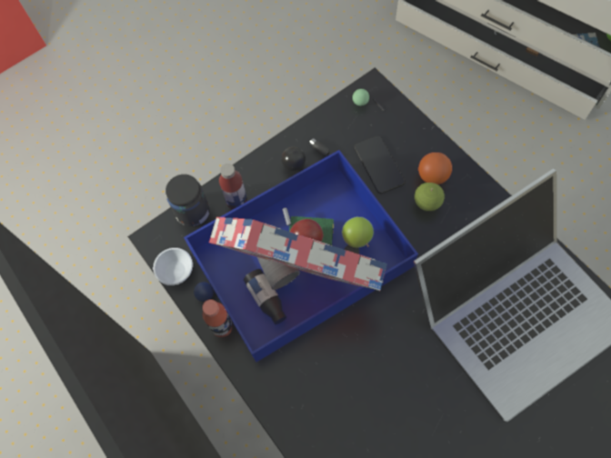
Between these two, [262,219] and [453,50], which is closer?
[262,219]

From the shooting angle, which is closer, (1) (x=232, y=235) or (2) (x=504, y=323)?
(1) (x=232, y=235)

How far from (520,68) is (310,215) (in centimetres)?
137.4

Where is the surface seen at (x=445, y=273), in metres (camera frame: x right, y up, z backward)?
(0.271, -0.088, -1.225)

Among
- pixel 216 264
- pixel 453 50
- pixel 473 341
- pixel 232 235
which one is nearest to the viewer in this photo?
pixel 232 235

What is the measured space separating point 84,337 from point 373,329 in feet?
1.917

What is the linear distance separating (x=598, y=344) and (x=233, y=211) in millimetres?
798

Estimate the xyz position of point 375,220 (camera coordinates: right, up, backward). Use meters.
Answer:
(0.157, 0.020, -1.418)

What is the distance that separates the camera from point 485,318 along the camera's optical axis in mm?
1308

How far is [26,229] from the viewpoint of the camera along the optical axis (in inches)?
90.53

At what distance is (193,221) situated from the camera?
4.598ft

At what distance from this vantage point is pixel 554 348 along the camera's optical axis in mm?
1279

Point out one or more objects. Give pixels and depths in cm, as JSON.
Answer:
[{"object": "ball", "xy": [204, 292], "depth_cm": 132.2}, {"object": "bottle", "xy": [216, 318], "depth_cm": 122.1}, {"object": "box", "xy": [297, 252], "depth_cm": 108.1}]

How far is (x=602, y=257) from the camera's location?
2178 mm

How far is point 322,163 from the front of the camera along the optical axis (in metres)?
1.409

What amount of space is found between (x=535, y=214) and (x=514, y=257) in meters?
0.104

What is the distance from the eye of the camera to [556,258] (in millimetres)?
1357

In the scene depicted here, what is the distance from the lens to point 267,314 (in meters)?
1.307
